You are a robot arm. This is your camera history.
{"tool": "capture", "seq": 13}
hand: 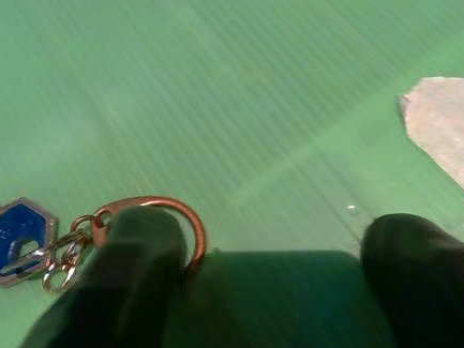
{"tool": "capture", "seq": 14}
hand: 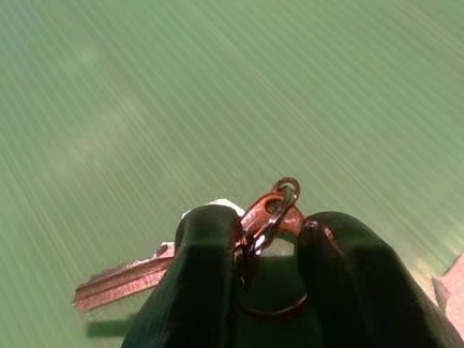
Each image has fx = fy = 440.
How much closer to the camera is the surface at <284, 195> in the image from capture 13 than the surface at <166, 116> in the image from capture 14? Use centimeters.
2.2 cm
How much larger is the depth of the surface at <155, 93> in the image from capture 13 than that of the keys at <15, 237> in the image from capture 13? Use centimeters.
2.3 cm
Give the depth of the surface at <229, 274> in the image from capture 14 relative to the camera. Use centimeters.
7.3 cm
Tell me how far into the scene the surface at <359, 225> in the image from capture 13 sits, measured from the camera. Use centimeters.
11.3 cm
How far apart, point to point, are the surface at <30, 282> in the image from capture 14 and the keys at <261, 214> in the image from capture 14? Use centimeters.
7.0 cm
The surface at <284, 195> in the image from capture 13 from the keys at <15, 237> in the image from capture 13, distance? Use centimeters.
7.5 cm
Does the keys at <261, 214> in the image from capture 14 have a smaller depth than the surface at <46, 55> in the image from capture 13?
yes
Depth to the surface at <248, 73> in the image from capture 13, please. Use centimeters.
14.0 cm
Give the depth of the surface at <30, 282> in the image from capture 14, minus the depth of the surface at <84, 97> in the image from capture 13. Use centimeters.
-2.1 cm
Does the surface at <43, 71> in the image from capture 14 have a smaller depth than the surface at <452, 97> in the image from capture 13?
no
